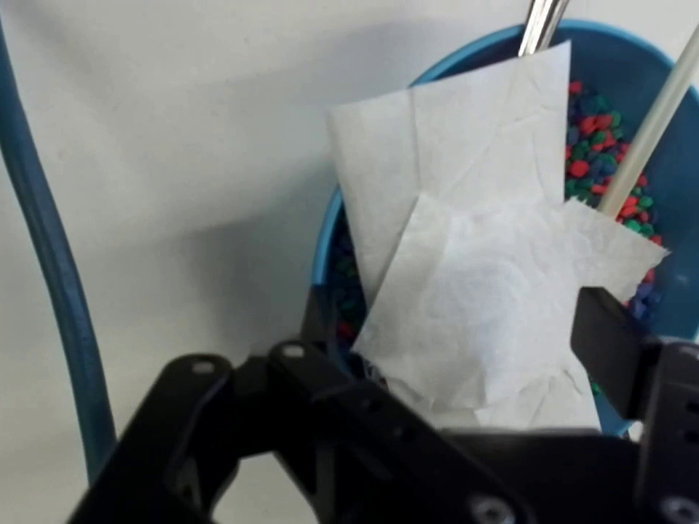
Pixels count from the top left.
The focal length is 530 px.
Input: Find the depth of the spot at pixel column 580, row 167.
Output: About 8.2 in.
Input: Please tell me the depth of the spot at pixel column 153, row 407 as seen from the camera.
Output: About 3.9 in.
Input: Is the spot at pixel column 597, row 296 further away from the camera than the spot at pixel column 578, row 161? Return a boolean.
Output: False
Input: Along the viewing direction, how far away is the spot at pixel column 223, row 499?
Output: About 9.7 in.
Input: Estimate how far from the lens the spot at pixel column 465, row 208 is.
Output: About 6.6 in.
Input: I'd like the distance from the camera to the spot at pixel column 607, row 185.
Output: About 8.4 in.
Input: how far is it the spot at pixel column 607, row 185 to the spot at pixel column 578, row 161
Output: About 0.7 in.
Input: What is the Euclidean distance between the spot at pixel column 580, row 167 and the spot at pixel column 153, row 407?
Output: About 7.0 in.
